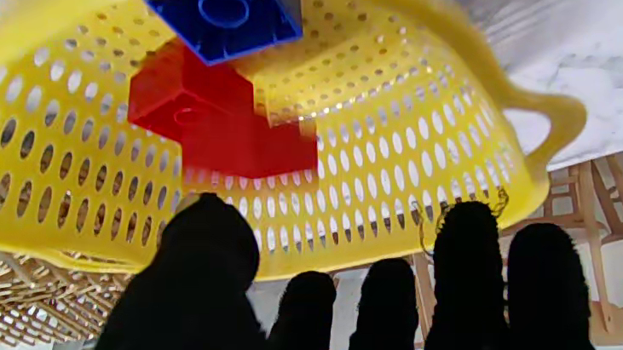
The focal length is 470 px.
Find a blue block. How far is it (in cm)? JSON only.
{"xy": [231, 21], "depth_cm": 12.9}
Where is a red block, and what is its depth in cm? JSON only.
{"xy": [189, 95], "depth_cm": 15.7}
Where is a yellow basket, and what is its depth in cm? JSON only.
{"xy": [3, 162], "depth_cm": 14.8}
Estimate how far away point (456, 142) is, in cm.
18.6
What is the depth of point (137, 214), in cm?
19.1
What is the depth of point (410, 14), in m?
0.071
